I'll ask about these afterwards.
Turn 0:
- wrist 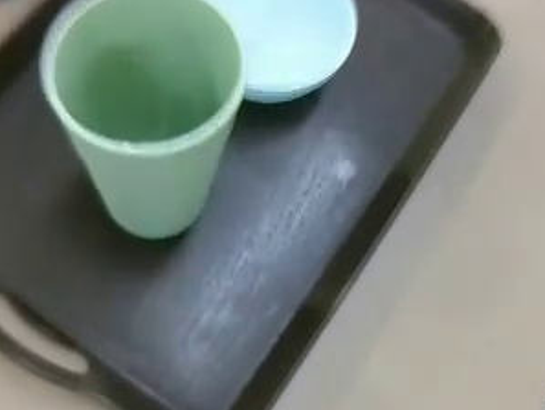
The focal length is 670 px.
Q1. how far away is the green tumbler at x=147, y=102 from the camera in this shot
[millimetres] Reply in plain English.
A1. I'd say 373 millimeters.

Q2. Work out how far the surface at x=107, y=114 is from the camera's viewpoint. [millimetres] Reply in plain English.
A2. Roughly 361 millimeters.

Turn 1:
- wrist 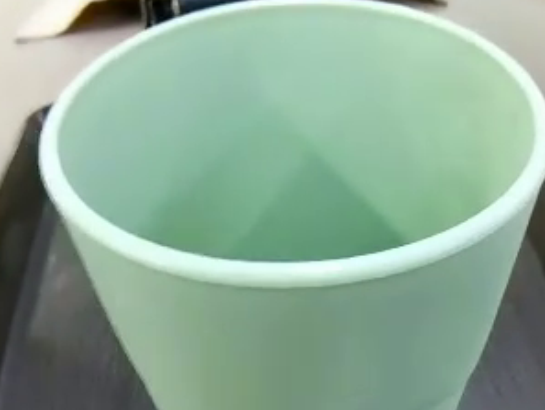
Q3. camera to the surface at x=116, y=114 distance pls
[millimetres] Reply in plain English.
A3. Depth: 128 millimeters.

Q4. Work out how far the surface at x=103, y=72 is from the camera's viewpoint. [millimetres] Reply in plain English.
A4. About 123 millimeters from the camera.

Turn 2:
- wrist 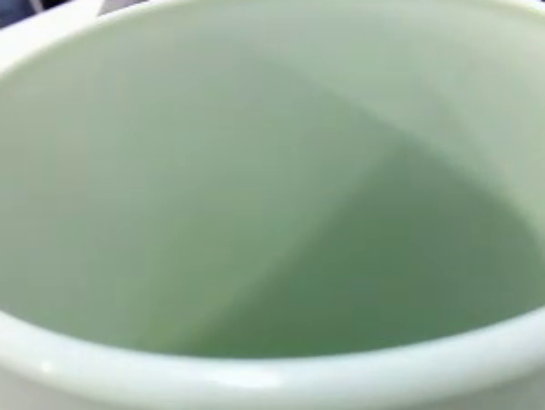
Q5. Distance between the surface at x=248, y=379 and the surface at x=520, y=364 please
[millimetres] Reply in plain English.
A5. Roughly 21 millimeters.

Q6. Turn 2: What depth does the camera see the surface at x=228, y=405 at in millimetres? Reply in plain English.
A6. It's roughly 47 millimeters from the lens.

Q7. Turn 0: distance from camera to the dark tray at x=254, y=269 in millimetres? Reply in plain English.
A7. It's 415 millimeters away.

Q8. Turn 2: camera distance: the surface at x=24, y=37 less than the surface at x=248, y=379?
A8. nope

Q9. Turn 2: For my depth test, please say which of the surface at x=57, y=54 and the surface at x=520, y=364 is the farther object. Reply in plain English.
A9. The surface at x=57, y=54.

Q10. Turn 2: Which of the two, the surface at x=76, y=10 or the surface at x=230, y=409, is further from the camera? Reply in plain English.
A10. It would be the surface at x=76, y=10.

